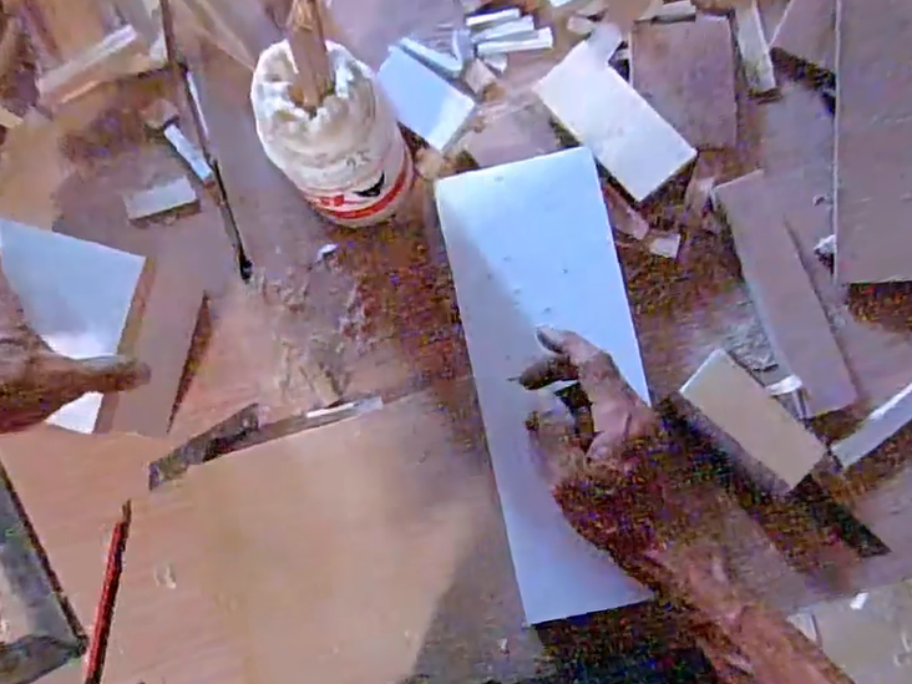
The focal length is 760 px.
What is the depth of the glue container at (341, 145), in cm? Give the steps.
Opposite edges: (282, 40), (361, 227)
True span ≈ 12.8 cm
Apparent span = sqrt((361 - 282)^2 + (227 - 40)^2) = 203 px
Distance = focal length * true span / apparent span = 760 * 12.8 / 203 = 47.9 cm
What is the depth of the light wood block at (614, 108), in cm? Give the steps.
Opposite edges: (565, 55), (665, 187)
True span ≈ 11.4 cm
Apparent span = sqrt((665 - 565)^2 + (187 - 55)^2) = 166 px
Distance = focal length * true span / apparent span = 760 * 11.4 / 166 = 52.2 cm
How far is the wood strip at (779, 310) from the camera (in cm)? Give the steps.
Opposite edges: (733, 180), (835, 412)
True span ≈ 17.3 cm
Apparent span = sqrt((835 - 733)^2 + (412 - 180)^2) = 253 px
Distance = focal length * true span / apparent span = 760 * 17.3 / 253 = 52.0 cm
